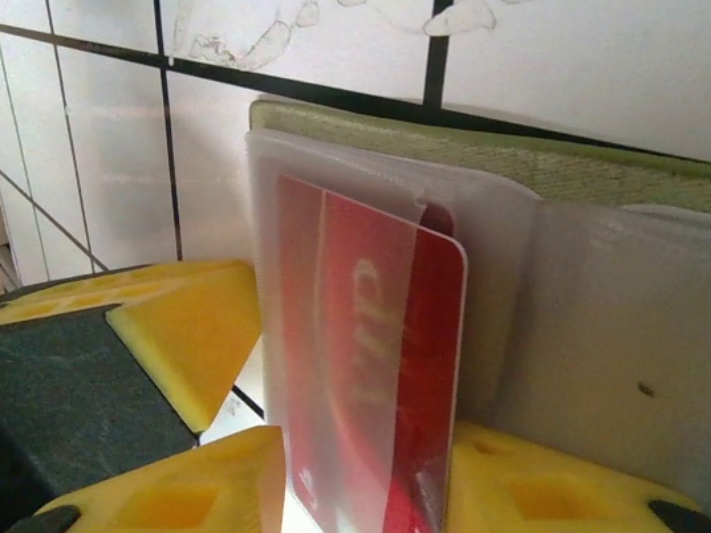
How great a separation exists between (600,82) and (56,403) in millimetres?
116

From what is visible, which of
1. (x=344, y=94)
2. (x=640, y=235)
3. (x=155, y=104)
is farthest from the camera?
(x=155, y=104)

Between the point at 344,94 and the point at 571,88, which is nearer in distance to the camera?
the point at 571,88

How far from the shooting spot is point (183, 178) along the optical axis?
0.527ft

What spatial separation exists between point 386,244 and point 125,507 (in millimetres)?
53

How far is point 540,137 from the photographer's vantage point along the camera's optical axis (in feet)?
0.25

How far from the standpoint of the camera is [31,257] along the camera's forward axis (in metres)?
0.37

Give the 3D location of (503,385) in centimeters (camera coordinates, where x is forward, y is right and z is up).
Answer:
(8.6, 2.4, -1.9)

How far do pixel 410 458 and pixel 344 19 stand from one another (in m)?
0.08

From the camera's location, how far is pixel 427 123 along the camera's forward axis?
8.9cm

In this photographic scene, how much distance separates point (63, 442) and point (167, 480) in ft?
0.18

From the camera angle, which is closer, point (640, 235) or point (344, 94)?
point (640, 235)

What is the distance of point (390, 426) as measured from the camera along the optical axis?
97 millimetres

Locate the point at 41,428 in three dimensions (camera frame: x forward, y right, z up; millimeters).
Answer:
(109, -66, -34)

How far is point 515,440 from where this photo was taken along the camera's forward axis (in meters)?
0.08

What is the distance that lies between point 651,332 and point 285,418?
89 mm

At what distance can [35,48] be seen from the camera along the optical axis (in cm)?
23.5

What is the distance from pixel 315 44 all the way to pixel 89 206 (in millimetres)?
178

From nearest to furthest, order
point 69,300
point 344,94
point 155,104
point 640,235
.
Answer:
point 640,235 → point 344,94 → point 69,300 → point 155,104

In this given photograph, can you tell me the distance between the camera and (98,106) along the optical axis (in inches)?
7.74

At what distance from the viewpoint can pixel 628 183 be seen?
0.07m

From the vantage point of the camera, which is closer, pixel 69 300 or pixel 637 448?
pixel 637 448

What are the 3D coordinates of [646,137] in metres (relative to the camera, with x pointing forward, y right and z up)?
(0.065, 0.036, 0.016)
